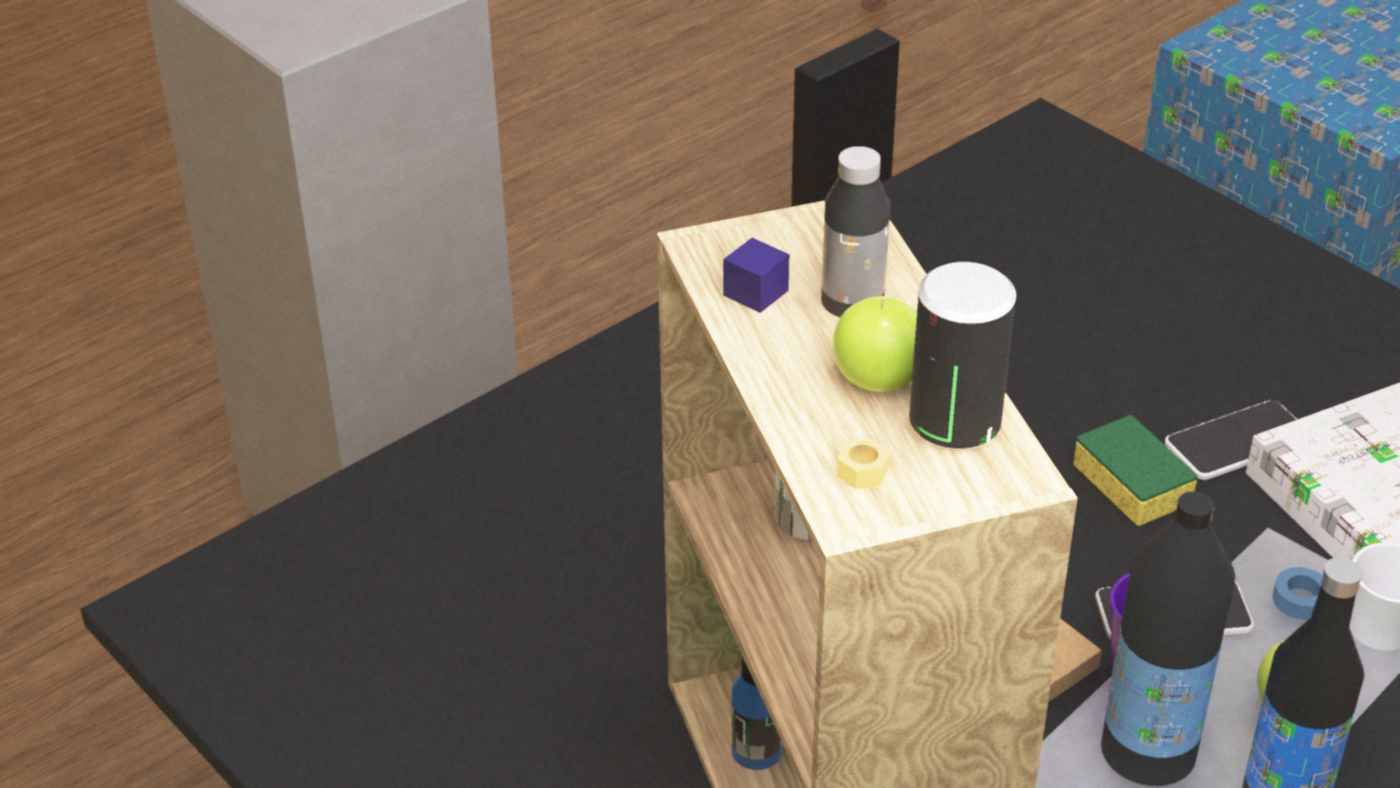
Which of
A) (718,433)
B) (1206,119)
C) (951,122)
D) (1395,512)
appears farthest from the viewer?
(951,122)

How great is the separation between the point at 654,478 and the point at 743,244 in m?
0.677

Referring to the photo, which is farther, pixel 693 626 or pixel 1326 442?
pixel 1326 442

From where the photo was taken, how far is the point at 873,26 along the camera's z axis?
451.4 cm

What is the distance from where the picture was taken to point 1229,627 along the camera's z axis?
209.5 cm

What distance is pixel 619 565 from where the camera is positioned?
218.1 centimetres

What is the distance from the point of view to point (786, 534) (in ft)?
5.983

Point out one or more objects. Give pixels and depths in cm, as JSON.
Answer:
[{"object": "can", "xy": [961, 355], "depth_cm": 145.2}, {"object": "bottle", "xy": [855, 233], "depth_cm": 157.6}]

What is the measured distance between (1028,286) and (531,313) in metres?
1.409

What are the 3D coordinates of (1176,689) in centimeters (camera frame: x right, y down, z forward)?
(41.6, 25.8, 187.1)

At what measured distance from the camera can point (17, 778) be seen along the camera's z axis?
2.970m

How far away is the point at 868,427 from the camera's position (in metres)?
1.532

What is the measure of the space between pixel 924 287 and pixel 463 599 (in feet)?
2.751

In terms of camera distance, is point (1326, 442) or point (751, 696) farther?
point (1326, 442)

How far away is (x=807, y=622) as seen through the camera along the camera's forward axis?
5.723 ft

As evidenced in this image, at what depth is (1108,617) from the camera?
6.912 ft

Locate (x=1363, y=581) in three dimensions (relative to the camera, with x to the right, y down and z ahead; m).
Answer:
(0.649, 0.184, 2.097)

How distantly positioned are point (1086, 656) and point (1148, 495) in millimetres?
229
